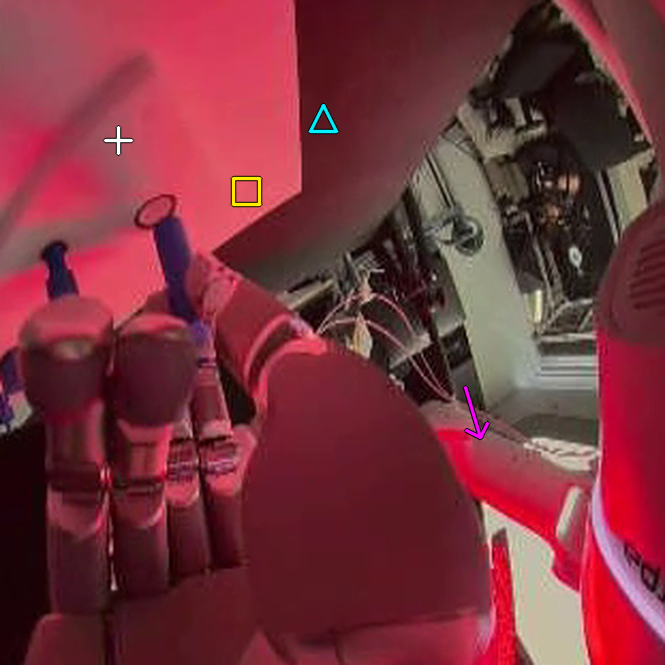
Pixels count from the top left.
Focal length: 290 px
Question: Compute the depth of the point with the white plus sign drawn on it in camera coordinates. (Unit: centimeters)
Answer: 7.6

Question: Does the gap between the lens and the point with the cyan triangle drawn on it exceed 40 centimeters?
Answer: No

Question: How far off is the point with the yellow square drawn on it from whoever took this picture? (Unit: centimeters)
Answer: 17.7

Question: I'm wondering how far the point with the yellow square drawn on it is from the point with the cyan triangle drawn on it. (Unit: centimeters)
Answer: 6.1

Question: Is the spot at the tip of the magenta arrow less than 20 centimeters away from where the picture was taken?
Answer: No

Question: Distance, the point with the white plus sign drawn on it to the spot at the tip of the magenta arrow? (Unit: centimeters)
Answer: 51.5

